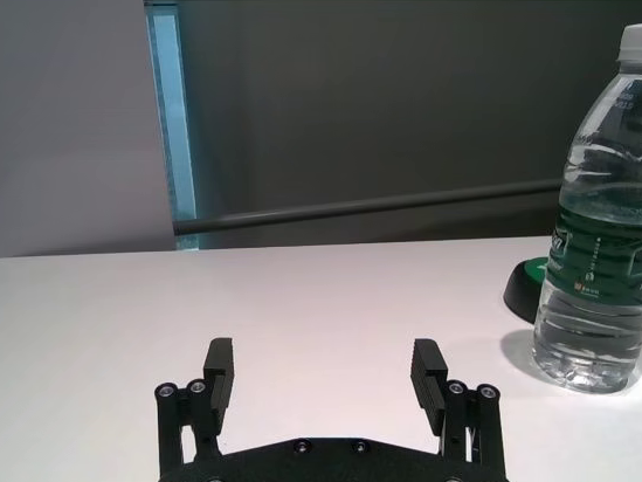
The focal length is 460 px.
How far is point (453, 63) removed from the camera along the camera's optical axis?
851mm

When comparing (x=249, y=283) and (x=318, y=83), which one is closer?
(x=249, y=283)

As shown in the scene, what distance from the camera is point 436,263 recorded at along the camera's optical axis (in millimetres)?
487

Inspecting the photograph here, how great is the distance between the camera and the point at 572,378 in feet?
1.020

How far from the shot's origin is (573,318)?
0.297 meters

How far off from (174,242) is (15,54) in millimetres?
255

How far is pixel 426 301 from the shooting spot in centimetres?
41.6

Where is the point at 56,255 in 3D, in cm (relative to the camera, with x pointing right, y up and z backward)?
(-30.9, -1.7, -52.0)

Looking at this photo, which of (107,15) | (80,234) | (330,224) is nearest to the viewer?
(107,15)

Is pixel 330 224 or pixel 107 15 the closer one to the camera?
pixel 107 15

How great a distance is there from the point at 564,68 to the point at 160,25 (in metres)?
0.760

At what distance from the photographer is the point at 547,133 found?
3.119 ft

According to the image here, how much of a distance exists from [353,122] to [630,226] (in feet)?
2.090

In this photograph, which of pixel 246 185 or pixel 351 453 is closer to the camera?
pixel 351 453

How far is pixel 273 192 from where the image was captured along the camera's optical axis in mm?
876

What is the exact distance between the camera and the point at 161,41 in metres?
0.738

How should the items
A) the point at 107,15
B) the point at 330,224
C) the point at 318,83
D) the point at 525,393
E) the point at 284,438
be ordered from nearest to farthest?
the point at 284,438 < the point at 525,393 < the point at 107,15 < the point at 318,83 < the point at 330,224

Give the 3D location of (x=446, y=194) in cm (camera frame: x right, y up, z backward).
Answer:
(22.5, 8.4, -83.7)

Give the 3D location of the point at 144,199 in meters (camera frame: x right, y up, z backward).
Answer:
(-0.205, 0.048, -0.520)

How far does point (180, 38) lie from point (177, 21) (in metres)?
0.026

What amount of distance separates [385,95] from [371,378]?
645 mm

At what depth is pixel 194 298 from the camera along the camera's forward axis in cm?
42.0

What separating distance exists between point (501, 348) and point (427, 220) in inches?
23.40
